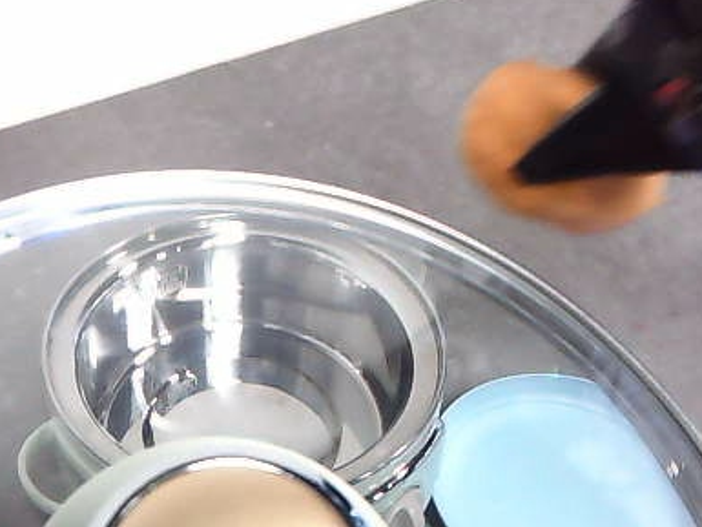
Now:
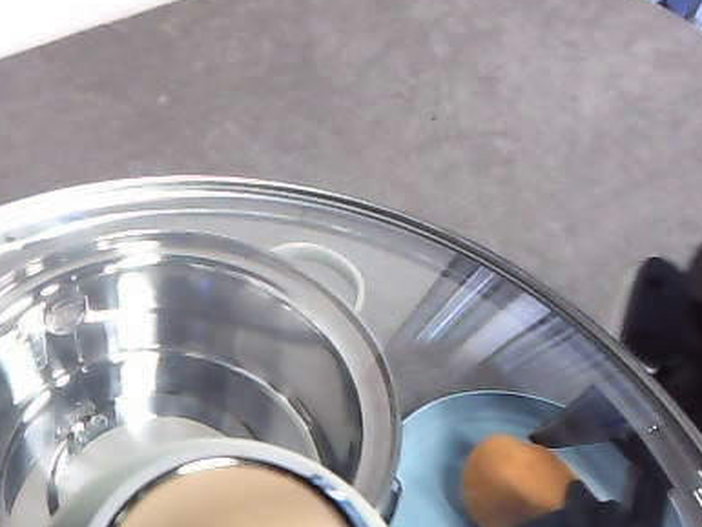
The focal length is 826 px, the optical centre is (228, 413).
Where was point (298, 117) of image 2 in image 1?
[390, 140]
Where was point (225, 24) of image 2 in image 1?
[330, 62]
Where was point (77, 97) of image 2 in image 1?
[195, 121]
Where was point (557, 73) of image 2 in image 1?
hidden
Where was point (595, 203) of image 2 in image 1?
[671, 220]
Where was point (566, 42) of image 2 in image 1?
hidden
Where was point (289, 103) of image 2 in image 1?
[383, 128]
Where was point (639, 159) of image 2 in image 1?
out of view
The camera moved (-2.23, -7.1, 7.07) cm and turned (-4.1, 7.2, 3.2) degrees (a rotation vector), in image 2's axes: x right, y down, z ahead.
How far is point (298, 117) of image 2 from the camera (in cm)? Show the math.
Same point in image 1: (390, 140)
Lens distortion: small
Corrected for the turn = (390, 140) rotated by (4.1, -7.2, -3.2) degrees = (270, 72)
Parallax in y = 72 − 117 = -45 px
Pixels from centre = 72 − 413 = -341 px
Depth = (focal length × move down − pixels from centre × move ahead) / parallax = (826 × (-7.1) − (-341) × 7.07) / (-45) = (-5864.6 − (-2410.87)) / (-45) = -3453.73 / (-45) = 76.7 cm
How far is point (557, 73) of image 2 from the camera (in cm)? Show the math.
Same point in image 1: hidden, so can't triangulate
Depth ≈ 84.8 cm
